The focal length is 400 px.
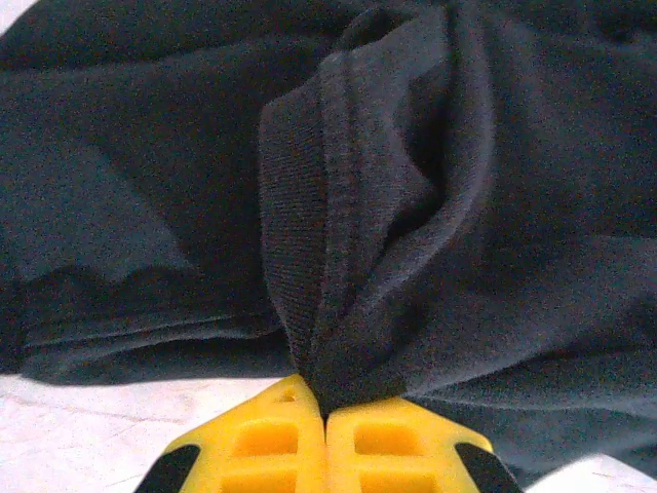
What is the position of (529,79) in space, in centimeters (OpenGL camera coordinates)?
(9.0, 7.3, -17.4)

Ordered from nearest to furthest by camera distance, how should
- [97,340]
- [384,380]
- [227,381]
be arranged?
1. [384,380]
2. [97,340]
3. [227,381]

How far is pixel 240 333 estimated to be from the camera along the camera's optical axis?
142mm

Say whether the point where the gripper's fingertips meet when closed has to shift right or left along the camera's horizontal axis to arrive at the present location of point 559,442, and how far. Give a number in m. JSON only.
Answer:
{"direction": "right", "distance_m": 0.104}

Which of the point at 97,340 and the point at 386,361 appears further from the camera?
the point at 97,340

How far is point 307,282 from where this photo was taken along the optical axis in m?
0.093

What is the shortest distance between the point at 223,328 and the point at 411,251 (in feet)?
0.251

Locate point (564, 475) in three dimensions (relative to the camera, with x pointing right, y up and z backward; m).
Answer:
(0.119, -0.112, -0.196)

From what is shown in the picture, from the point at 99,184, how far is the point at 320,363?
105 millimetres

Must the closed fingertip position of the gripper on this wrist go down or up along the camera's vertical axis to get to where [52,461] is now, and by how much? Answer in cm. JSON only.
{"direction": "down", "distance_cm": 3.9}

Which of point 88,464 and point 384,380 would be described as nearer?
point 384,380

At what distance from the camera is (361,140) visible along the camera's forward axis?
94mm

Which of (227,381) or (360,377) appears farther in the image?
(227,381)

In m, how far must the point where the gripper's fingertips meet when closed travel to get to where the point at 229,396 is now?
0.078

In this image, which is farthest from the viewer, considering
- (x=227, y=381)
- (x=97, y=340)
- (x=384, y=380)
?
(x=227, y=381)

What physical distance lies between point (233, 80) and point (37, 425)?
141 millimetres

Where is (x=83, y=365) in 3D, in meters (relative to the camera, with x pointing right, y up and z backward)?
(-0.083, -0.041, -0.138)

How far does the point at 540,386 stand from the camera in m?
0.113

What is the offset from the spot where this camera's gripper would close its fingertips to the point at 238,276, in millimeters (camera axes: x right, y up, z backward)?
(-31, 25, -53)

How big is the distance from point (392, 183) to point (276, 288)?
0.123 feet

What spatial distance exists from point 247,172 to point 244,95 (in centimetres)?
2.9

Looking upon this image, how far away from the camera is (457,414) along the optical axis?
15.2 cm

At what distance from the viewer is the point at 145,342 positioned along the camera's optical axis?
13.8cm

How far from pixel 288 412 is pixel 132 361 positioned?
93 mm

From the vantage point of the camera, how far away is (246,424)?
7.0 centimetres

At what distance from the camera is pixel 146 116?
14.4 centimetres

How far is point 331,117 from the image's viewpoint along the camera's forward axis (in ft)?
0.312
